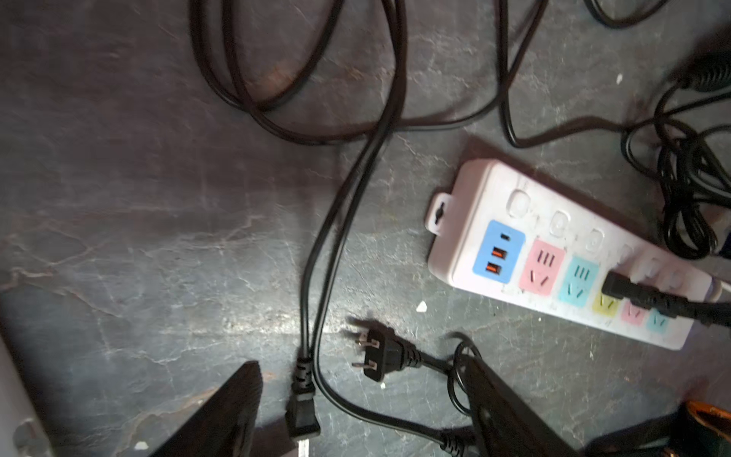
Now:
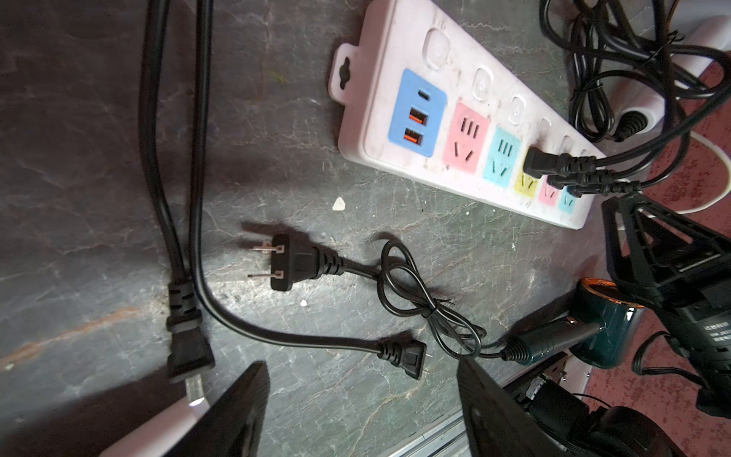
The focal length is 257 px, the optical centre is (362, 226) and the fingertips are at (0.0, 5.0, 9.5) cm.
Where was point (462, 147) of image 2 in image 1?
[537, 274]
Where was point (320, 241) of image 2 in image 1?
[403, 336]
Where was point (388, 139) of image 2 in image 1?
[472, 271]
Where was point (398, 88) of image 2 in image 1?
[484, 234]
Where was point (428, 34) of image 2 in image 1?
[512, 194]
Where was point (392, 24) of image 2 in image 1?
[483, 191]
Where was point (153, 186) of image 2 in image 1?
[302, 291]
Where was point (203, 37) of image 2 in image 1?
[352, 199]
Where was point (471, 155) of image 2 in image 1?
[547, 280]
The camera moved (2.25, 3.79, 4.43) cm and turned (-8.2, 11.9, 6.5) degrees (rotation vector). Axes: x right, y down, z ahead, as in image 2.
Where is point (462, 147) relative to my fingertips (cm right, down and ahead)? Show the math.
Same point in image 1: (537, 274)
Lens distortion: small, but non-square pixels can throw off triangulation
Depth by eye ≈ 15.9 cm
Right of the camera ≈ 6.1 cm
Down from the camera ≈ -4.6 cm
From the fingertips = (right, down, depth) - fingertips = (6.1, -4.6, 15.9) - (0.0, 5.0, 9.5) = (6.1, -9.6, 6.4) cm
Would the fingertips close on that exact spot? no
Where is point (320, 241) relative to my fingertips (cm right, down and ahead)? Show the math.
Same point in image 1: (403, 336)
Lens distortion: small, but non-square pixels can throw off triangulation
Depth by eye ≈ 16.0 cm
Right of the camera = (x - centre x) × depth / focal length = (320 - 362) × 16.0 / 257 = -2.6 cm
Down from the camera = (y - centre y) × depth / focal length = (241 - 226) × 16.0 / 257 = 0.9 cm
From the fingertips = (right, down, depth) - fingertips = (-2.6, 0.9, 16.0) - (0.0, 5.0, 9.5) = (-2.6, -4.1, 6.5) cm
Would the fingertips close on that exact spot? no
